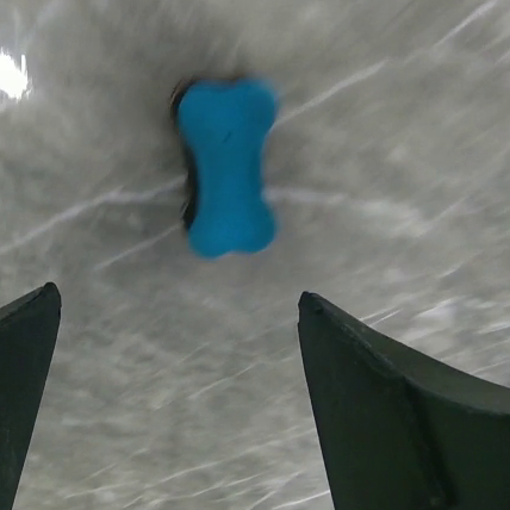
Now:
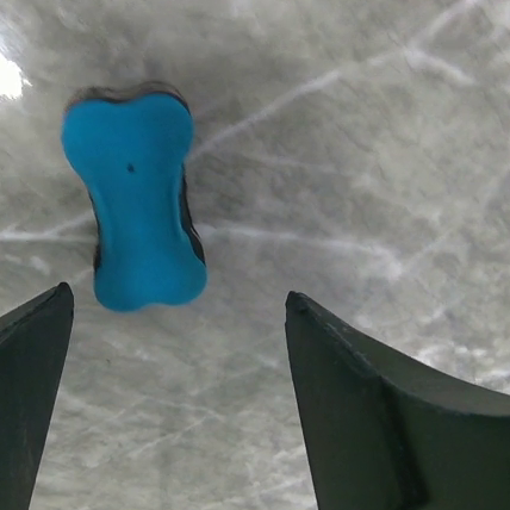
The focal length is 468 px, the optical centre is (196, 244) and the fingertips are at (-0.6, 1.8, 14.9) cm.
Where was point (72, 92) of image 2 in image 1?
[177, 80]
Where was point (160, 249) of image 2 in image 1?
[242, 205]
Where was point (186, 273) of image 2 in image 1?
[259, 227]
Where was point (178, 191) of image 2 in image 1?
[259, 158]
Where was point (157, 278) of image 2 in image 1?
[237, 230]
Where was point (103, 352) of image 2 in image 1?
[177, 300]
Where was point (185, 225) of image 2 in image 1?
[260, 187]
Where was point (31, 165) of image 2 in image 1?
[139, 138]
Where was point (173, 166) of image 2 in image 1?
[258, 138]
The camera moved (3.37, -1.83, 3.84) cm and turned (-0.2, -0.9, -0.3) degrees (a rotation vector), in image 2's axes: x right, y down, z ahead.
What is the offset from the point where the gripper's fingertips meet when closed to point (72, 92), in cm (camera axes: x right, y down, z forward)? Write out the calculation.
Same point in image 1: (177, 80)
Lens distortion: small
Corrected for the turn = (177, 80) rotated by (0.2, 0.9, 0.3) degrees = (185, 78)
Disparity in x = 185 - 72 = 113 px
Pixels from centre = 185 - 196 = -11 px
Depth = (focal length * move right - pixels from centre * move ahead) / disparity = (468 * 3.37 - (-11) * 3.84) / 113 = (1577.16 - (-42.24)) / 113 = 1619.4 / 113 = 14.3 cm
Right of the camera = (x - centre x) * depth / focal length = (72 - 196) * 14.3 / 468 = -3.8 cm
Down from the camera = (y - centre y) * depth / focal length = (92 - 244) * 14.3 / 468 = -4.6 cm
From the fingertips = (right, down, depth) - fingertips = (-3.8, -4.6, 14.3) - (-0.6, 1.8, 14.9) = (-3.2, -6.4, -0.6) cm
Would closing now pinch that exact spot? no
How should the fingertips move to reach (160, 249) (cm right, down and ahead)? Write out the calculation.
Same point in image 1: (242, 205)
Lens distortion: small
Corrected for the turn = (242, 205) rotated by (0.2, 0.9, 0.3) degrees = (250, 204)
Disparity in x = 250 - 160 = 90 px
Pixels from centre = 250 - 196 = 54 px
Depth = (focal length * move right - pixels from centre * move ahead) / disparity = (468 * 3.37 - 54 * 3.84) / 90 = (1577.16 - 207.36) / 90 = 1369.8 / 90 = 15.2 cm
Right of the camera = (x - centre x) * depth / focal length = (160 - 196) * 15.2 / 468 = -1.2 cm
Down from the camera = (y - centre y) * depth / focal length = (249 - 244) * 15.2 / 468 = 0.2 cm
From the fingertips = (right, down, depth) - fingertips = (-1.2, 0.2, 15.2) - (-0.6, 1.8, 14.9) = (-0.6, -1.6, 0.3) cm
Would closing now pinch that exact spot? maybe
